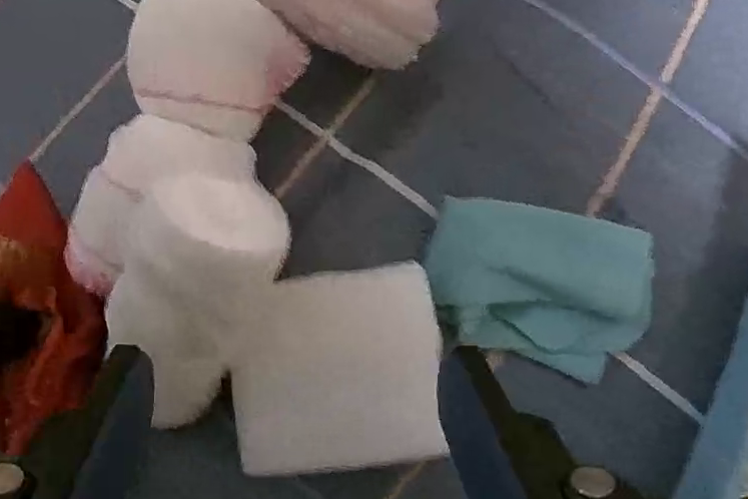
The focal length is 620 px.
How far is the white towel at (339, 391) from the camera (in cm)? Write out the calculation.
Physical span ≈ 5.2 cm
Opposite edges: (324, 274), (349, 468)
Apparent span = √((349 − 324)² + (468 − 274)²) = 196 px
Depth = focal length × physical span / apparent span = 620 × 5.2 / 196 = 16.4 cm
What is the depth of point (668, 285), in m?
0.171
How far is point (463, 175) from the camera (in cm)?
19.5
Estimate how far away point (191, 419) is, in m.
0.171
